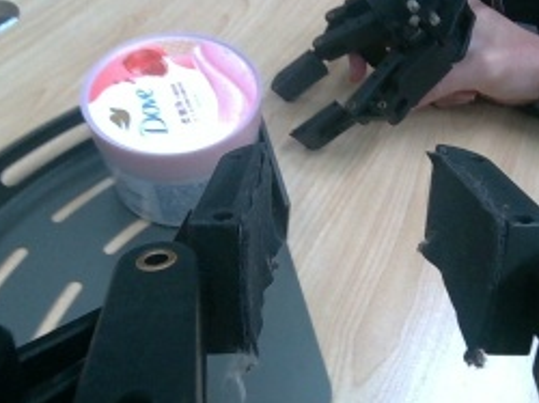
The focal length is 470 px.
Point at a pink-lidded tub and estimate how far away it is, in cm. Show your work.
Location: (169, 102)
Edge pixels: (112, 172), (226, 45)
Apparent size = sqrt((226 - 112)**2 + (172 - 45)**2) = 171 px
Physical size ~ 9.8 cm
Depth = focal length * physical size / apparent size = 470 * 9.8 / 171 = 26.9 cm
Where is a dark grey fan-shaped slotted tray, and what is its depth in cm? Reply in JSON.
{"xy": [18, 274], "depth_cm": 25.5}
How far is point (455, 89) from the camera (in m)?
0.323
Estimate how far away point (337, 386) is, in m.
0.238
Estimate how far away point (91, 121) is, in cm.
23.6
